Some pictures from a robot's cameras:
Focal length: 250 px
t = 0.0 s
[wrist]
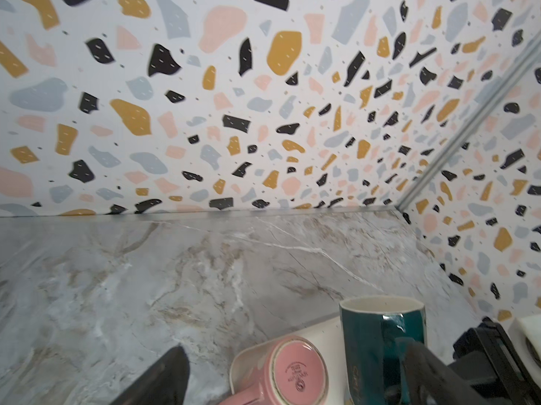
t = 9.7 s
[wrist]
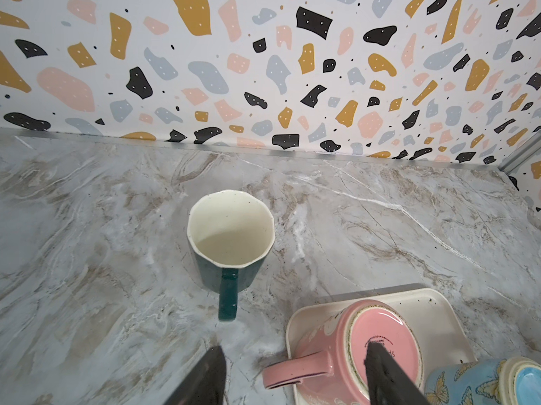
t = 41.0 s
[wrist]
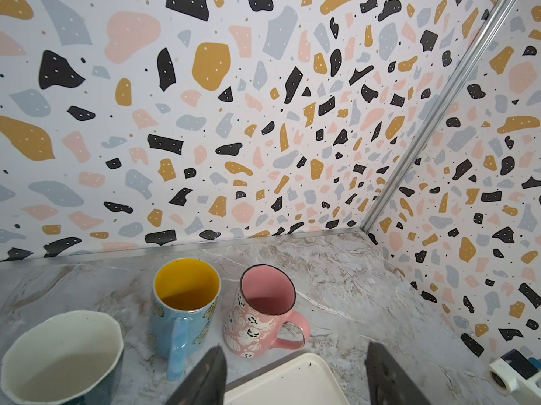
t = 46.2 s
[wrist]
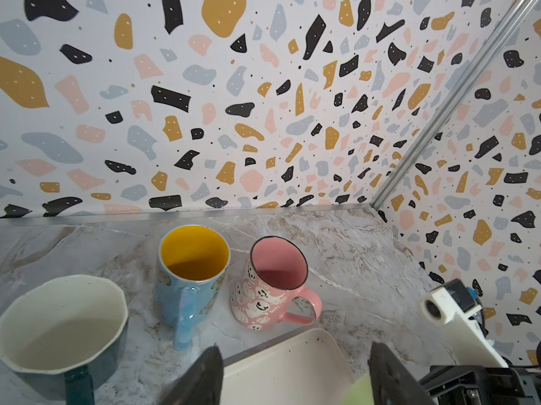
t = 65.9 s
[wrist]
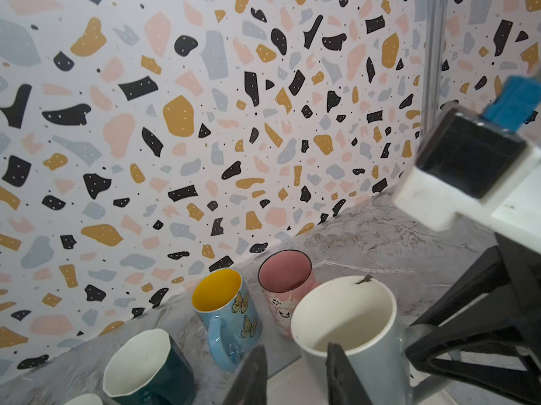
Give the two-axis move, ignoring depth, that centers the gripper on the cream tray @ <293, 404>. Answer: left by 0.3 cm, down by 28.2 cm
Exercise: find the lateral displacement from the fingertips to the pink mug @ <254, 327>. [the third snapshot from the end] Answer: left by 5.8 cm
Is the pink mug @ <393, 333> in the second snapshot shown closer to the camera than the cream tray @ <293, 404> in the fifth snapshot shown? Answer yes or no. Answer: yes
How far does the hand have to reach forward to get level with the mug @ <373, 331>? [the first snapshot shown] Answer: around 9.6 cm
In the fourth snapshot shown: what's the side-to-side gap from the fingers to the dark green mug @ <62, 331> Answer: left by 23.5 cm
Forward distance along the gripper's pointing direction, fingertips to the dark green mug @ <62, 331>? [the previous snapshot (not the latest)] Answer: around 11.8 cm
